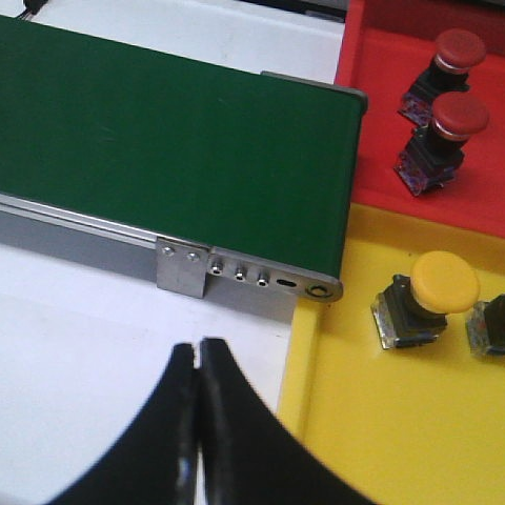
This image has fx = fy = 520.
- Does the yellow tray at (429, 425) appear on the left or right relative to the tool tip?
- right
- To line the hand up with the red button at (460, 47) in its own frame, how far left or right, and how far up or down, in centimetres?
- right by 18.8 centimetres and up by 6.9 centimetres
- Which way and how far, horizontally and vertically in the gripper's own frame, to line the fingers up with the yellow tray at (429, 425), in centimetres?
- right by 13.9 centimetres and down by 14.8 centimetres
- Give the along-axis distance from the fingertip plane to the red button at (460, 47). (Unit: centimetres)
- 31.3 centimetres
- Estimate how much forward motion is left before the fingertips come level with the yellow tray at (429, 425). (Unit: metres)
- 0.164 metres
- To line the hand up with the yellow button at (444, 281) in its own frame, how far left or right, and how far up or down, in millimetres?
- right by 133 millimetres and down by 51 millimetres
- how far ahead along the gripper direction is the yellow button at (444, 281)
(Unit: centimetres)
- 16.5 centimetres
